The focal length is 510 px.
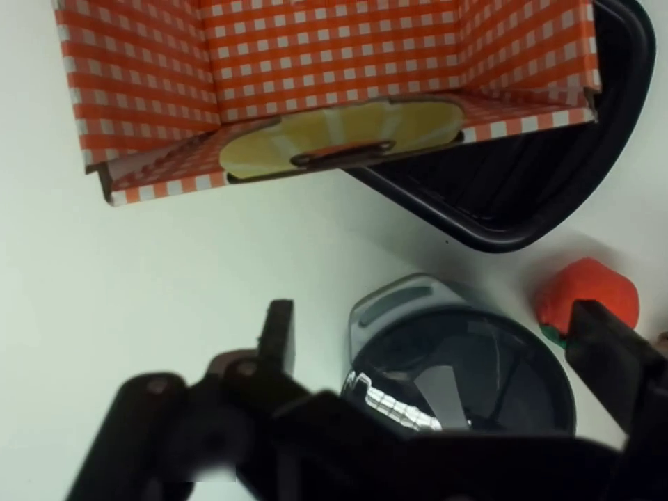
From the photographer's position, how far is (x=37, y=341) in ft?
1.079

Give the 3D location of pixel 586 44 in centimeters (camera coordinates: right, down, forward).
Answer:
(8.3, -6.7, 16.8)

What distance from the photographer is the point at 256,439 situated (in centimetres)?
11.2

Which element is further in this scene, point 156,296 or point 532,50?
point 156,296

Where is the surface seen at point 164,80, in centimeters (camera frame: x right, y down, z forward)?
(-7.3, -7.3, 22.0)

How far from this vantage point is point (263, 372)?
0.115 m

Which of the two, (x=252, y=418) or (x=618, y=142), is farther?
(x=618, y=142)

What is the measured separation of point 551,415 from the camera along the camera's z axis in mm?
243

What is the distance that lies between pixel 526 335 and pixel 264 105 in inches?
6.80

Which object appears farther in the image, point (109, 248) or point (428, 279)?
point (109, 248)

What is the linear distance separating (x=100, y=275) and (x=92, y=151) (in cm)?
16.3

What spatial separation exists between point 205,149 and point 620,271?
0.254 m

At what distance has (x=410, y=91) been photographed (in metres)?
0.261

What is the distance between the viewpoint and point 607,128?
0.882 ft

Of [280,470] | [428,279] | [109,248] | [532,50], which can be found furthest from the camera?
[109,248]

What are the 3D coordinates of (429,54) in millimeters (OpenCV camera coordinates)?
(49, -100, 260)

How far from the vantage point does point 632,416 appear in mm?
122

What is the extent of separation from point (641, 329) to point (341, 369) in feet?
0.617

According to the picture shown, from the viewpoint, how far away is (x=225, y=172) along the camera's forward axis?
0.589 ft

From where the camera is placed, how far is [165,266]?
31.8cm

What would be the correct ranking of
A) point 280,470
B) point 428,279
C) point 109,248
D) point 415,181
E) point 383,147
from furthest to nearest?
point 109,248, point 415,181, point 428,279, point 383,147, point 280,470

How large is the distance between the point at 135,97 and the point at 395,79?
12.8 cm
